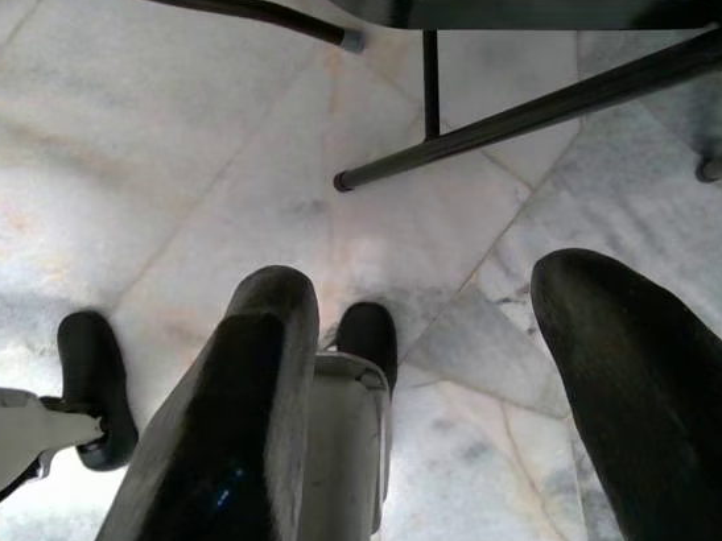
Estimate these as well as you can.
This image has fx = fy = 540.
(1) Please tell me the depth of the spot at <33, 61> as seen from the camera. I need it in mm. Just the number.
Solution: 657
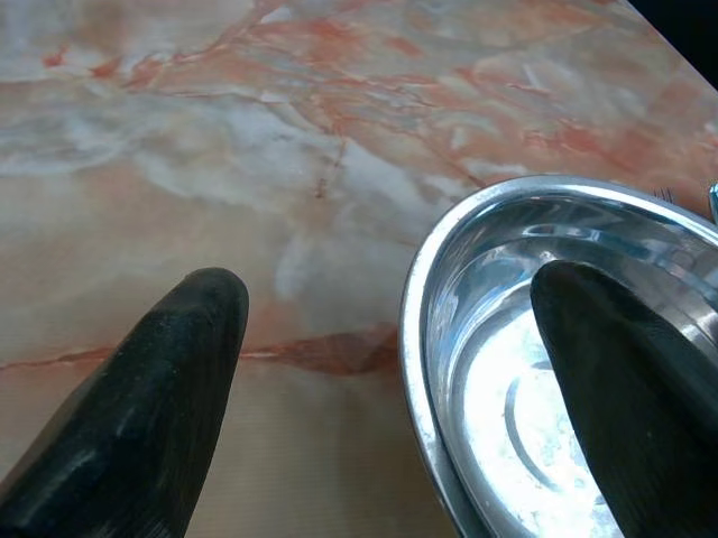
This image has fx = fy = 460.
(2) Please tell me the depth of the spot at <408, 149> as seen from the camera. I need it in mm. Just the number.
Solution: 231
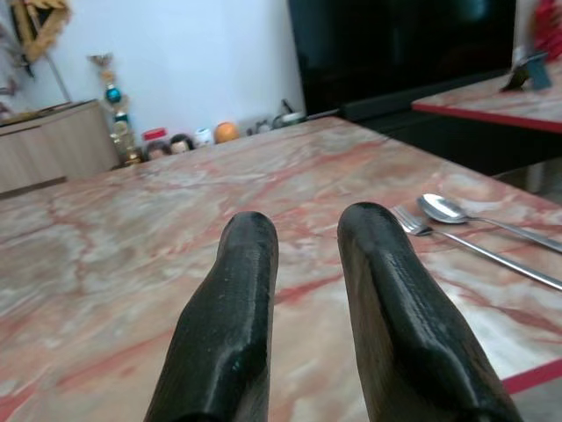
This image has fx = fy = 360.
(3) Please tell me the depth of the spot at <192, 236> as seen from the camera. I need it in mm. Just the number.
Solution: 488
